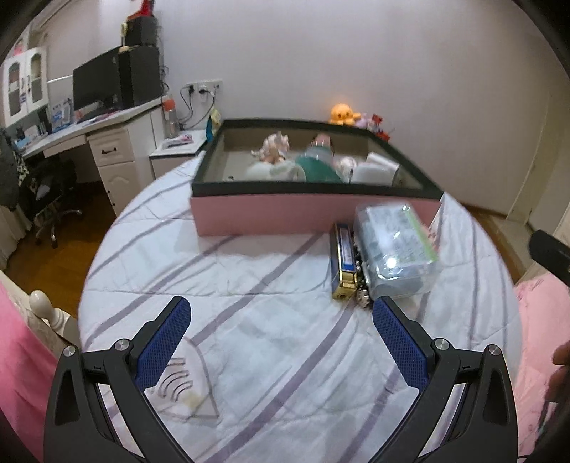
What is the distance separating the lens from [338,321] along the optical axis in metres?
0.15

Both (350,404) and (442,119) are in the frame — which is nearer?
(350,404)

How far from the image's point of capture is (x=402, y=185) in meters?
0.29

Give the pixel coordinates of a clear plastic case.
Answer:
(393, 249)

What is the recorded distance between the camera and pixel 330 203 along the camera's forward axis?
0.20 metres

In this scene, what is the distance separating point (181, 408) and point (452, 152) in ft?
7.11

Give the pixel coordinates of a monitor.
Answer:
[96, 83]

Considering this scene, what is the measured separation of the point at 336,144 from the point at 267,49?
1.13m

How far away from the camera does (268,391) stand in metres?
0.11

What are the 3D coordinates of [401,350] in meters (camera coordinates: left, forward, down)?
(-0.051, 0.072, 0.049)

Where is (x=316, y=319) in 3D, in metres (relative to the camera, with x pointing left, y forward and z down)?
(-0.028, 0.153, 0.064)

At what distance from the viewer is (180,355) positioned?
122mm

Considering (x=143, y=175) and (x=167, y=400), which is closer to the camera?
(x=167, y=400)

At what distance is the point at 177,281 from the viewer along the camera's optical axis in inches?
6.56

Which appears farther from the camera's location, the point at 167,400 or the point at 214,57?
the point at 214,57

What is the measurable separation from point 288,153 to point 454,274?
316 mm

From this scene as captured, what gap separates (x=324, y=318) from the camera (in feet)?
0.51

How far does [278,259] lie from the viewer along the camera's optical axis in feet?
0.64

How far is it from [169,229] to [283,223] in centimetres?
12.0
